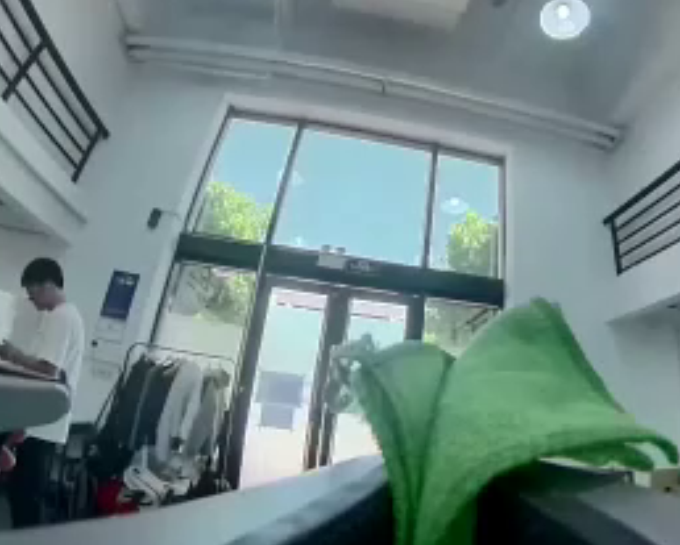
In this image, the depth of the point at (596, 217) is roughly 3.88 m.
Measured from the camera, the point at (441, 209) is 4.25 m away.
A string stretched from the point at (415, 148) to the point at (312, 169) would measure 1.23 m.
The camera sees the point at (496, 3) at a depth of 3.69 m.
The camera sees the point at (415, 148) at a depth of 4.50 m.
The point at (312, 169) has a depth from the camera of 4.35 m.
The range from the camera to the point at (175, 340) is 3.73 m.
